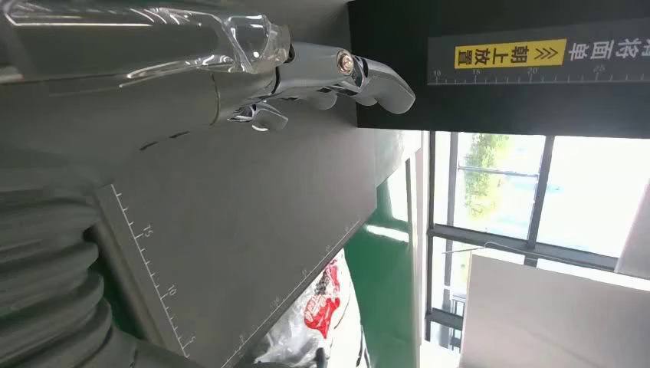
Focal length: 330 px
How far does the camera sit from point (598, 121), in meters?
0.264 m.
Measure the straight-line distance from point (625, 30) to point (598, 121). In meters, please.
0.067 m.
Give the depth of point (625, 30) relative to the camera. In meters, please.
0.241 m.
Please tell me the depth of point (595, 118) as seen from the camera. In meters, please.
0.264 m.
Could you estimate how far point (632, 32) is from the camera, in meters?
0.240 m.
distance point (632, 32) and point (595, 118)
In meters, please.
0.063 m.
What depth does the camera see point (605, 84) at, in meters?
0.256 m.
